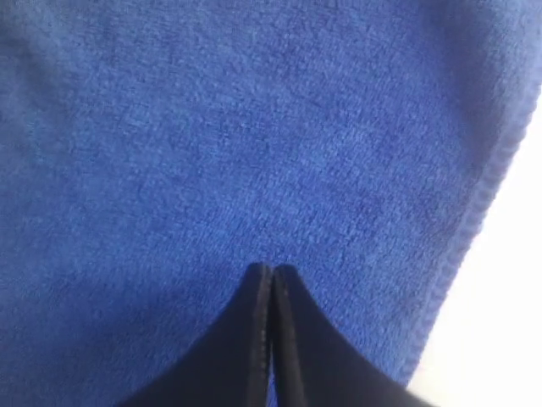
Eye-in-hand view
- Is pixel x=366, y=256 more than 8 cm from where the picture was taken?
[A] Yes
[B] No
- [A]
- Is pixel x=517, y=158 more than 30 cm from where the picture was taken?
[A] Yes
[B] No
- [B]
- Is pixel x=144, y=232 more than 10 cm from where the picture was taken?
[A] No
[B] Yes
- [B]
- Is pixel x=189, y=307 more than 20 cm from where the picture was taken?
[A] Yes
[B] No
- [B]
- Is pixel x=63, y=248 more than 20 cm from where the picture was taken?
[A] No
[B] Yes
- [A]
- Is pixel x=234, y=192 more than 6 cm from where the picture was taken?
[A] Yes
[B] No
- [A]
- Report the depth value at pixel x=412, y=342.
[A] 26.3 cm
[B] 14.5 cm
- [B]
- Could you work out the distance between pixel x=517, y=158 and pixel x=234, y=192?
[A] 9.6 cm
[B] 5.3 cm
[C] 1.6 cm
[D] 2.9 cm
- [A]
